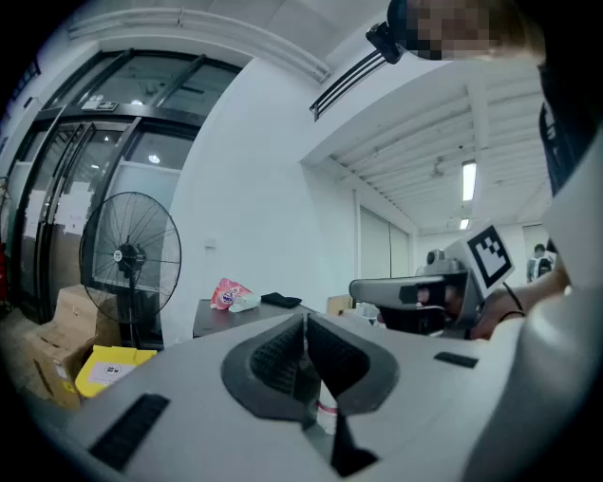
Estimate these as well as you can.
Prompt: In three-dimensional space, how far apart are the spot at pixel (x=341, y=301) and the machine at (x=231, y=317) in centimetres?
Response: 158

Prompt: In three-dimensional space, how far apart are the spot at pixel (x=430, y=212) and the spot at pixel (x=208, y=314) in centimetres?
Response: 486

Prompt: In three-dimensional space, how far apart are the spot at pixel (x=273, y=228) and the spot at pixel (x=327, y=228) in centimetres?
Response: 78

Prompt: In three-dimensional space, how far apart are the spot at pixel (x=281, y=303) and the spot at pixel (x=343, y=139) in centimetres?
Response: 169

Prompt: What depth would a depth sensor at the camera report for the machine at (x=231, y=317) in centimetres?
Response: 58

